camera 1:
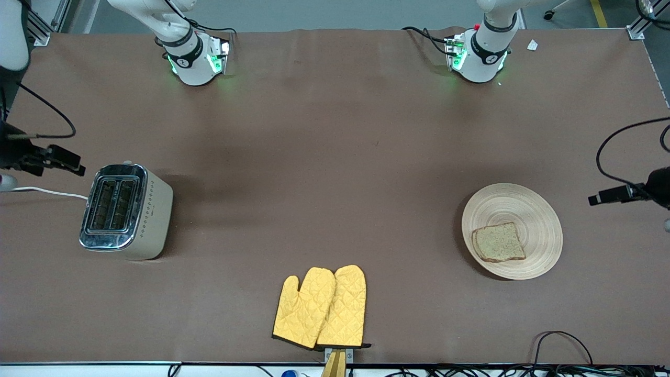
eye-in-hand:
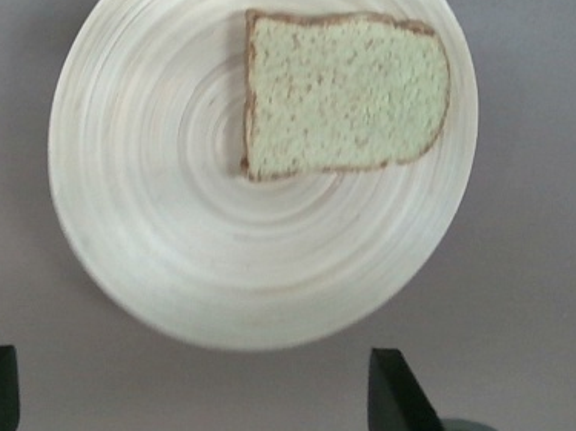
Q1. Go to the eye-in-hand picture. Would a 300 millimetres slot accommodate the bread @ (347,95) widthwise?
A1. Yes

